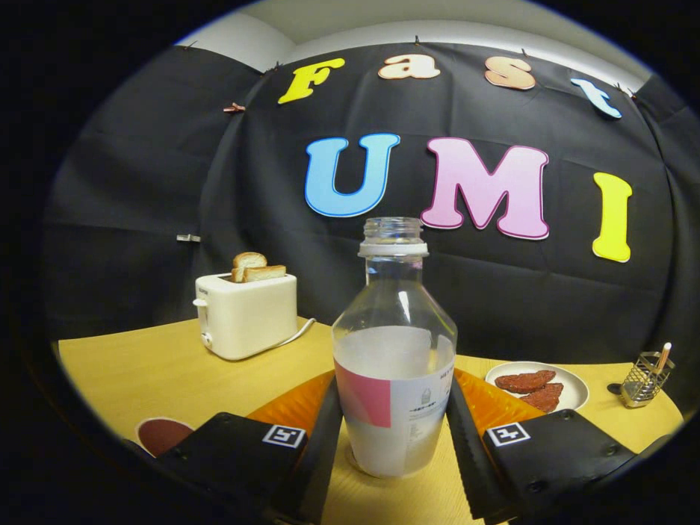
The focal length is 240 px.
pixel 245,252 depth estimate (centimetres): 91.4
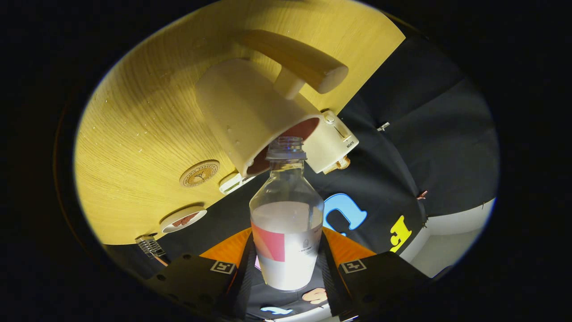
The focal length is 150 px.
the cup seen at 250,112 depth estimate (centimetres): 7.4
